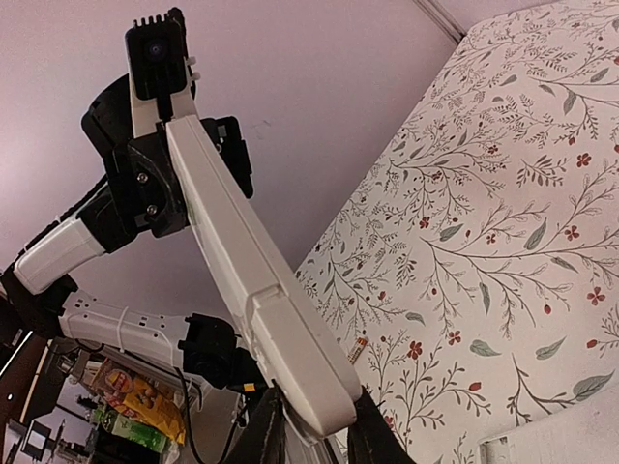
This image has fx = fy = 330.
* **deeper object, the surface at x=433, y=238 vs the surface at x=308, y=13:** the surface at x=308, y=13
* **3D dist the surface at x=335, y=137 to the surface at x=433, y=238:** 336 mm
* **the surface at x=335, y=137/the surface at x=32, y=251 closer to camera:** the surface at x=32, y=251
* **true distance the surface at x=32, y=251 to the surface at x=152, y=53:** 314 mm
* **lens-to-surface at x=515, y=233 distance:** 270 mm
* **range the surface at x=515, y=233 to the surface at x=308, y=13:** 539 mm
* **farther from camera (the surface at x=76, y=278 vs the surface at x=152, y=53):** the surface at x=76, y=278
